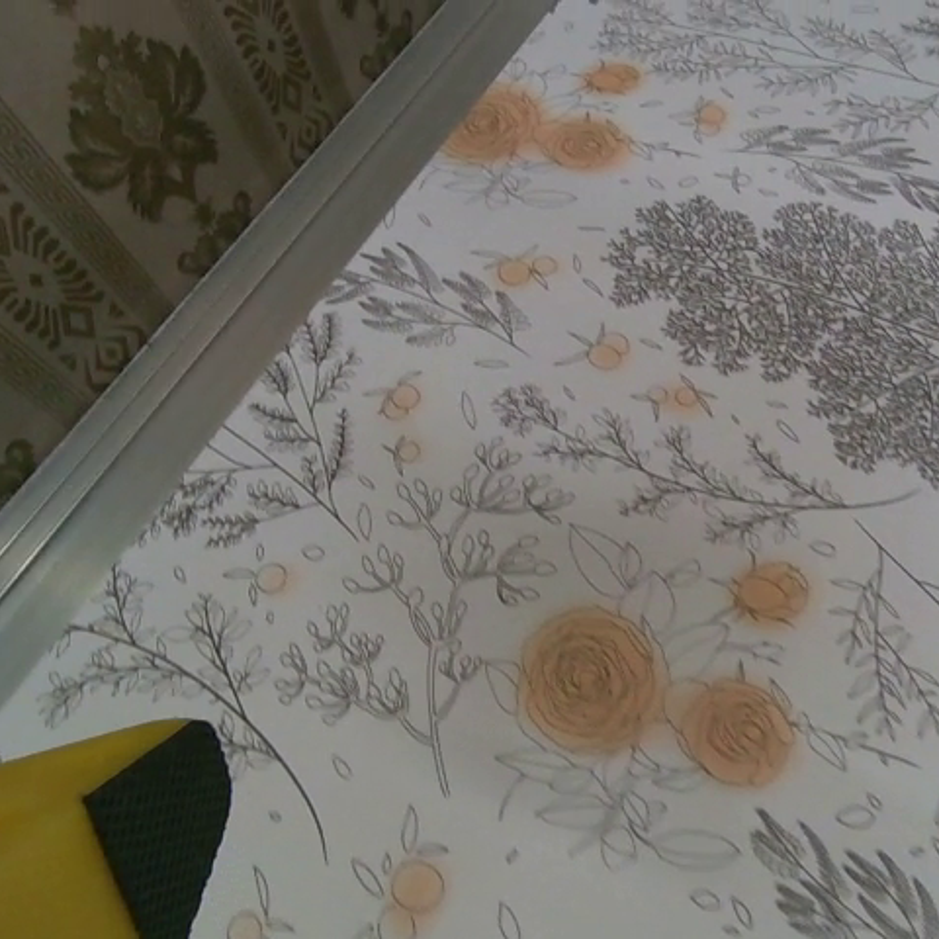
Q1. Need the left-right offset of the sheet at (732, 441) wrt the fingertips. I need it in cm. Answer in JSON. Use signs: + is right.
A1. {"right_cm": 4.5}

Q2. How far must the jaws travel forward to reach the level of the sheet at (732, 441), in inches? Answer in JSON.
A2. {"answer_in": 5.8}

